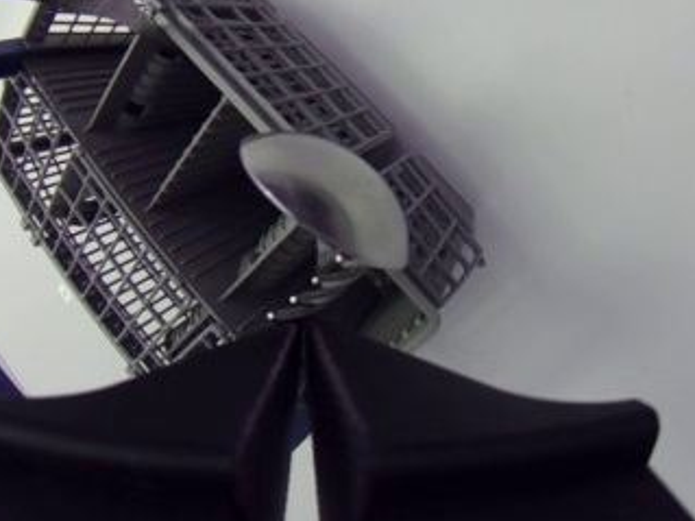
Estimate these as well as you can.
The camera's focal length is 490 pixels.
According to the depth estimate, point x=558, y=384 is 27.8 cm from the camera.
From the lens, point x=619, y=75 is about 20.6 cm away.
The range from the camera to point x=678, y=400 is 25.1 cm.
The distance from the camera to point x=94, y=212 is 22.1 cm.
